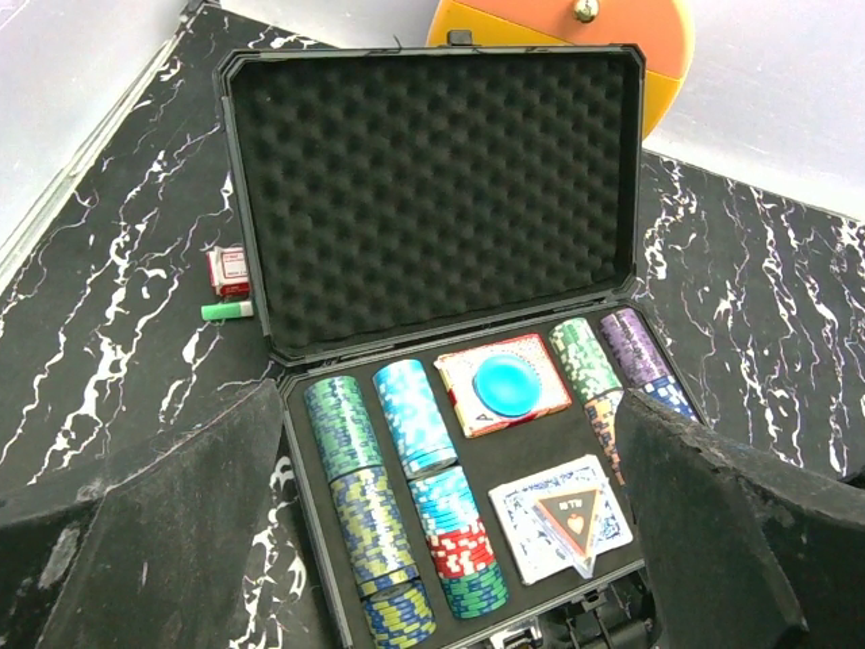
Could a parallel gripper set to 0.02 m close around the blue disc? no
